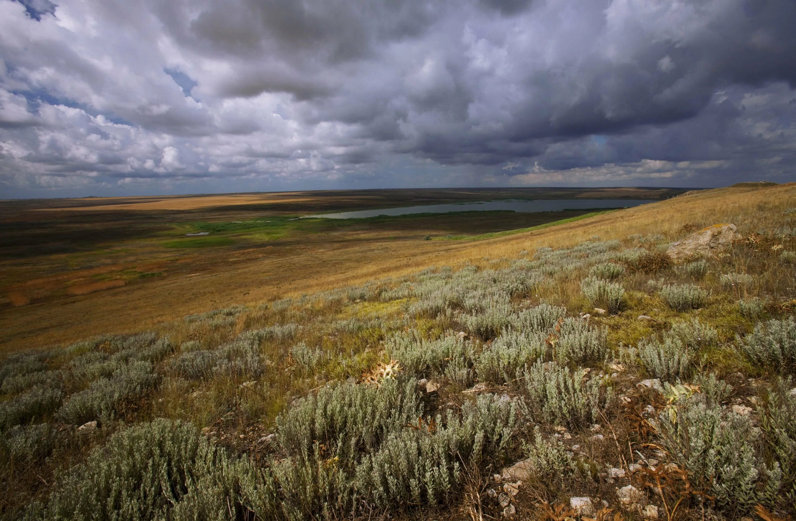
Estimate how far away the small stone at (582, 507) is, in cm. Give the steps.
Edges: (570, 506), (593, 506)
Real size ≈ 13.1 cm
Size in the image = 593 - 570 = 23 px
Focal length ≈ 330 px
Depth = focal length × real size / size in the image = 330 × 13.1 / 23 = 188.0 cm
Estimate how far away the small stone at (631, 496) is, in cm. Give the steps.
Edges: (616, 494), (643, 494)
Real size ≈ 15.8 cm
Size in the image = 643 - 616 = 27 px
Depth = focal length × real size / size in the image = 330 × 15.8 / 27 = 193.1 cm
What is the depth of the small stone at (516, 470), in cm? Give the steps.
Edges: (502, 479), (534, 464)
Real size ≈ 23.7 cm
Size in the image = √((534 - 502)² + (479 - 464)²) = 35 px
Depth = focal length × real size / size in the image = 330 × 23.7 / 35 = 223.5 cm
